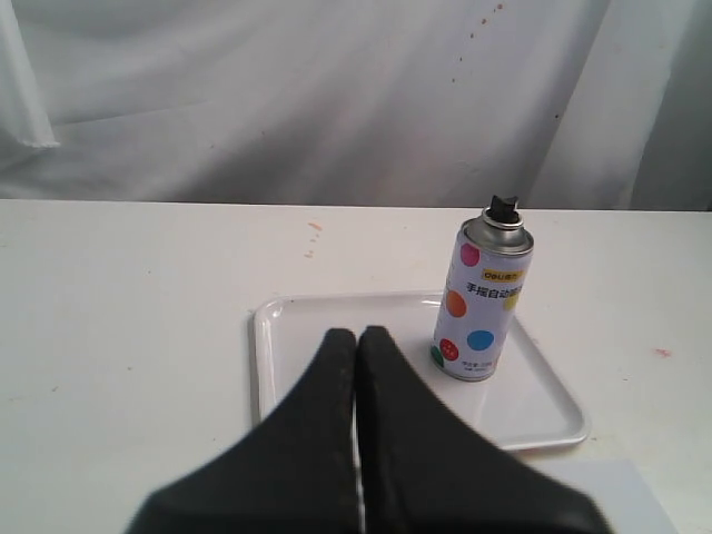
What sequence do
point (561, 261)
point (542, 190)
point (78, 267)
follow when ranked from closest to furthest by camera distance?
point (78, 267), point (561, 261), point (542, 190)

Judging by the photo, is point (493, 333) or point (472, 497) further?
point (493, 333)

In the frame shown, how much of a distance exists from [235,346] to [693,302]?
51.5cm

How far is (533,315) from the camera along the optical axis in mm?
580

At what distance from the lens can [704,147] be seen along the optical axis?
943mm

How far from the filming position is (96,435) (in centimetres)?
40.0

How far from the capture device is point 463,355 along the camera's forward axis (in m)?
0.474

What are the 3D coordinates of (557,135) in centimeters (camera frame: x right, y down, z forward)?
(33.3, -17.5, 89.8)

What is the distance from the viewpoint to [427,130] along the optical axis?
0.860 meters

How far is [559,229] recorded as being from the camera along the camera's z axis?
0.753 meters

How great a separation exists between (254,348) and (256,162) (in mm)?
408

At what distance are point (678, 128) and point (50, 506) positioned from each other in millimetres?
986

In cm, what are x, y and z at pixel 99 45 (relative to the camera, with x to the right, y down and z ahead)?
(-33.4, -26.0, 72.8)

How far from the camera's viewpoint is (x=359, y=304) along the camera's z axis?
559 millimetres

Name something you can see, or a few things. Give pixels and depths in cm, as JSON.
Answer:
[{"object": "spray can", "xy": [481, 307], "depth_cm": 44.6}, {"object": "paper", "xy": [623, 490], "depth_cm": 40.6}]

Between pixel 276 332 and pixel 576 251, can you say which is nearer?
pixel 276 332

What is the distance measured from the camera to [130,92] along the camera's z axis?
76.3 cm

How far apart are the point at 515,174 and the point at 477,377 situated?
1.717 feet
